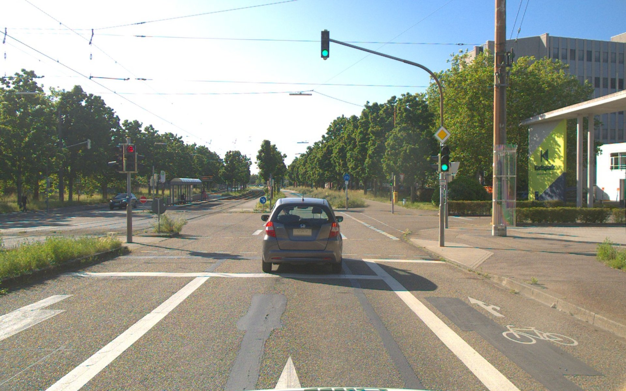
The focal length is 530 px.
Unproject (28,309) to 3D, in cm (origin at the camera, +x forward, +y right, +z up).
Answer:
(716, -394, -151)

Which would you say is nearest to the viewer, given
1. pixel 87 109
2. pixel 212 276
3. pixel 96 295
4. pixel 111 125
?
pixel 96 295

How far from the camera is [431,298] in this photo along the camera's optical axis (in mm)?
8205

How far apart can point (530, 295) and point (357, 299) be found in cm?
307

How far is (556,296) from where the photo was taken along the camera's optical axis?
8.09m

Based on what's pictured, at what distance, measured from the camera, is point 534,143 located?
166ft

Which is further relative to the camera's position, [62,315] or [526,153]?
[526,153]

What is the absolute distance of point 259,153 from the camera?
55260 mm

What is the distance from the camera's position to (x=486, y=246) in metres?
16.6

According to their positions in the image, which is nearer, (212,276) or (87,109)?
(212,276)

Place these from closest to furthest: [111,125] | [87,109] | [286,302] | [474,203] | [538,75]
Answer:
[286,302], [474,203], [538,75], [87,109], [111,125]

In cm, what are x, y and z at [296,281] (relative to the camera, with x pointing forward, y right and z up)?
(961, -39, -156)

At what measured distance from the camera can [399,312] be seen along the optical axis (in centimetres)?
722

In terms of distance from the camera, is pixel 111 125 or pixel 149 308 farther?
pixel 111 125

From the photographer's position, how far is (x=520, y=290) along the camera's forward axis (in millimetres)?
9276

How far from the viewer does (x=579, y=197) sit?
43.4m

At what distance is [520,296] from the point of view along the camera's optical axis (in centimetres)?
867

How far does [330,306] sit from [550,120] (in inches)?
1844

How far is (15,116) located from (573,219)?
49.7m

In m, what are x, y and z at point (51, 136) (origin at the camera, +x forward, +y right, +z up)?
(54.41, -27.59, 5.47)

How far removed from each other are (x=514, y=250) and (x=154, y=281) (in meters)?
10.5

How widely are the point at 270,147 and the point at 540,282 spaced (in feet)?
153

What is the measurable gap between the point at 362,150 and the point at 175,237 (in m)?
55.6
